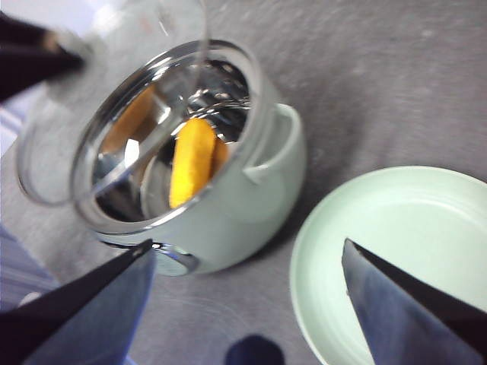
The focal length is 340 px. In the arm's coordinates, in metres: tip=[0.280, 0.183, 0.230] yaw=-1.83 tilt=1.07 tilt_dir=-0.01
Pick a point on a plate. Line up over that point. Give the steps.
Plate: pixel (418, 216)
Going straight down, the gripper lands at: (352, 354)
Offset right in the image ≈ 0.082 m
Offset up in the image ≈ 0.108 m
Image right, in the arm's axes = (cos(yaw), sin(yaw)) = (cos(-1.83), sin(-1.83)) = (-0.256, -0.967)
Image up, in the arm's axes = (-sin(yaw), cos(yaw)) = (0.967, -0.256)
Move = offset right × image right + offset up × image up = 0.082 × (-0.256, -0.967) + 0.108 × (0.967, -0.256) = (0.083, -0.107) m
Target = tip + move = (0.280, 0.183) + (0.083, -0.107) = (0.363, 0.076) m
Distance to move = √(0.083² + (-0.107)²) = 0.135 m
Lined up to begin with (within 0.02 m)? 0.135 ≥ 0.02, so no
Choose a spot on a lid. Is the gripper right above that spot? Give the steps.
Lid: pixel (116, 141)
Going straight down, the gripper lands at: (352, 354)
Offset right in the image ≈ -0.218 m
Offset up in the image ≈ 0.224 m
Image right, in the arm's axes = (cos(yaw), sin(yaw)) = (cos(-1.83), sin(-1.83)) = (-0.256, -0.967)
Image up, in the arm's axes = (-sin(yaw), cos(yaw)) = (0.967, -0.256)
Move = offset right × image right + offset up × image up = -0.218 × (-0.256, -0.967) + 0.224 × (0.967, -0.256) = (0.272, 0.153) m
Target = tip + move = (0.280, 0.183) + (0.272, 0.153) = (0.552, 0.336) m
Distance to move = √(0.272² + 0.153²) = 0.312 m
Lined up (within 0.02 m)? 0.312 ≥ 0.02, so no
